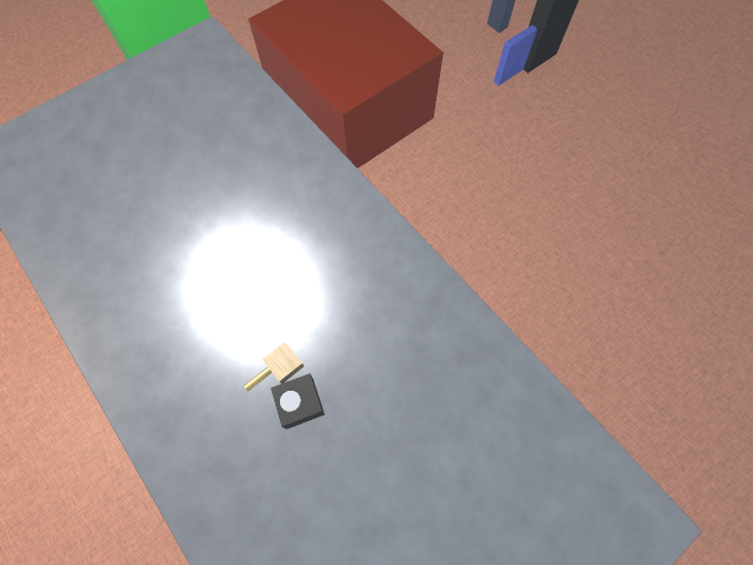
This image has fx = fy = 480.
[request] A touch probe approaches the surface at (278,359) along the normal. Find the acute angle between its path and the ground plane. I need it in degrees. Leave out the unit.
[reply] 90
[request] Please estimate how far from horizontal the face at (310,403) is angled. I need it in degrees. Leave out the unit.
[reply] 0
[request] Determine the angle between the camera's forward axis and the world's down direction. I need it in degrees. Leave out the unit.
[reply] 23
